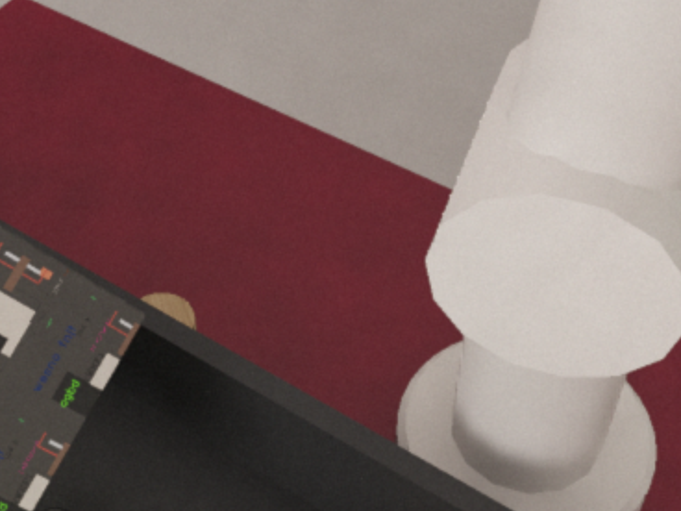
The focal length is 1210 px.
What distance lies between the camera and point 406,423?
0.602 meters

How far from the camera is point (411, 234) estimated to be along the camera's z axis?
0.736 metres

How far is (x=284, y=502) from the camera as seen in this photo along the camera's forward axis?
1.992 feet

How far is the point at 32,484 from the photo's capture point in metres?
0.474

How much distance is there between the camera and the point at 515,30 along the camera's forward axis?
2.196 metres

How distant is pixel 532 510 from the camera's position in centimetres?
57.1

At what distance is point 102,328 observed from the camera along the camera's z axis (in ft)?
1.579

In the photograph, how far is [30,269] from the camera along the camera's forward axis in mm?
462

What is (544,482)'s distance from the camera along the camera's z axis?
0.571 meters
